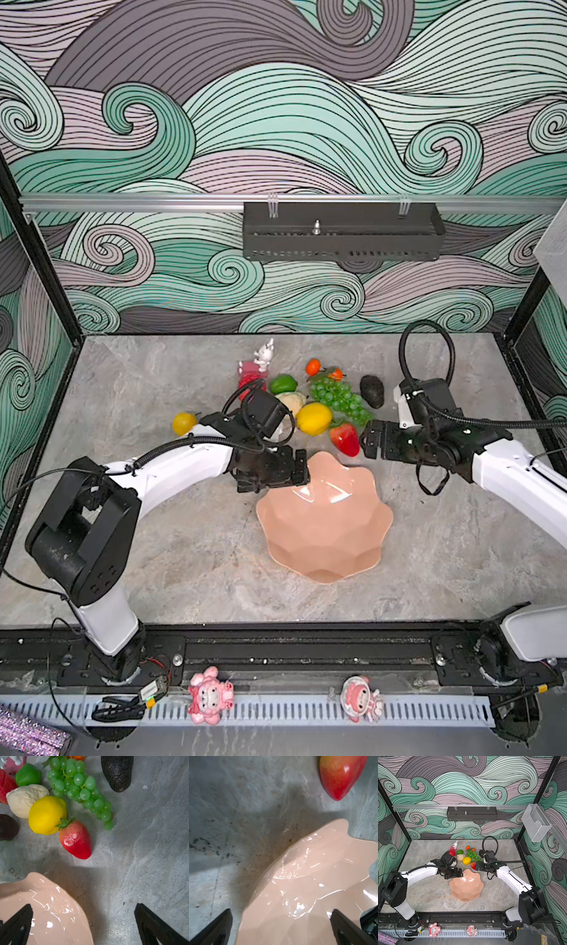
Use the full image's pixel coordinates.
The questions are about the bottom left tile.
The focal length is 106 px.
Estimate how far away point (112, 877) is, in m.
0.21
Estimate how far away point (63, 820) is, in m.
0.20
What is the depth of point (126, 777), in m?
0.18
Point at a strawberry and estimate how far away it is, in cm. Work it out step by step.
Location: (75, 841)
Edge pixels: (60, 842), (89, 834)
Apparent size = √((89 − 60)² + (842 − 834)²) = 30 px
Physical size ≈ 5.6 cm
Distance = focal length × physical size / apparent size = 106 × 5.6 / 30 = 19.8 cm
